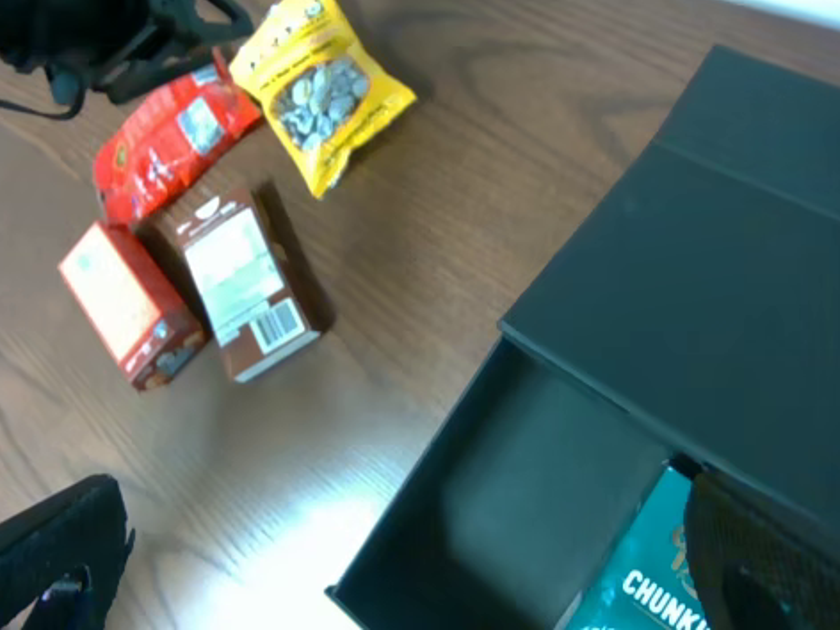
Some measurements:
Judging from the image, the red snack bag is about 6.5 inches long.
